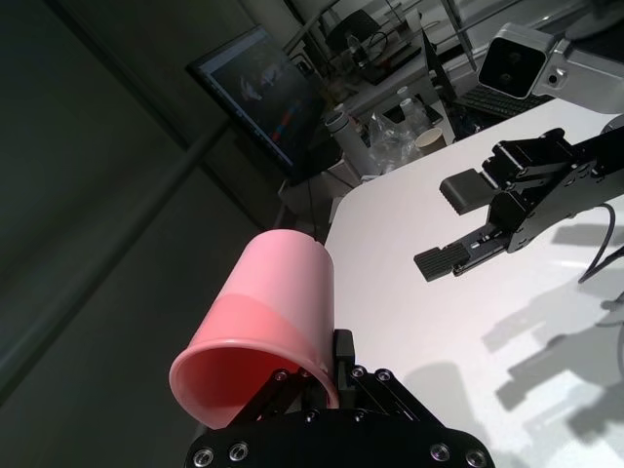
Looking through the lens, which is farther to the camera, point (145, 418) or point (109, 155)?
point (109, 155)

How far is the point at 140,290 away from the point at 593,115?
97.4cm

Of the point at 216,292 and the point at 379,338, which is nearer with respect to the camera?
the point at 379,338

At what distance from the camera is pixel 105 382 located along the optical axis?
0.800 m

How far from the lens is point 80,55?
114.3cm

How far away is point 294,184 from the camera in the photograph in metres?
1.271

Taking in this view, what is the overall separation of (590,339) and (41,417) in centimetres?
84.4

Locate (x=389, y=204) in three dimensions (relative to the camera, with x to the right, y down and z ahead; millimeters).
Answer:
(141, -51, 671)

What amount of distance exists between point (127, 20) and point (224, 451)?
5.505ft

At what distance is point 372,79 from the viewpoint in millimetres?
1566

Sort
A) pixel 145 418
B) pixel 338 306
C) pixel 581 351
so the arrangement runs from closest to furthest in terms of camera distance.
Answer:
1. pixel 581 351
2. pixel 338 306
3. pixel 145 418

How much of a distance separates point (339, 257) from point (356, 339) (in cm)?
18.9

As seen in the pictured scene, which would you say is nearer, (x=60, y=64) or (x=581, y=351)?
(x=581, y=351)

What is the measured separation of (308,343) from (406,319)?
13.62 inches

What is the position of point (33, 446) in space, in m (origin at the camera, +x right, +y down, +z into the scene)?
(-0.479, 0.370, 0.660)

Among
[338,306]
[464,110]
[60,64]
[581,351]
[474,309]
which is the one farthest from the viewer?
[464,110]

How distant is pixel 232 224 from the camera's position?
138.0 cm

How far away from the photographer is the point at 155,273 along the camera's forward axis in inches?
40.26

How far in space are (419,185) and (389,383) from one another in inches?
21.92

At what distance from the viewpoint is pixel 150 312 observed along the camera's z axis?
3.151 feet

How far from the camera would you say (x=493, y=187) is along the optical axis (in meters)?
0.183

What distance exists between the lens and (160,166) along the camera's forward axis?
4.015 ft

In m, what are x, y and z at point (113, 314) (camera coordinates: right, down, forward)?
(-0.451, 0.187, 0.877)
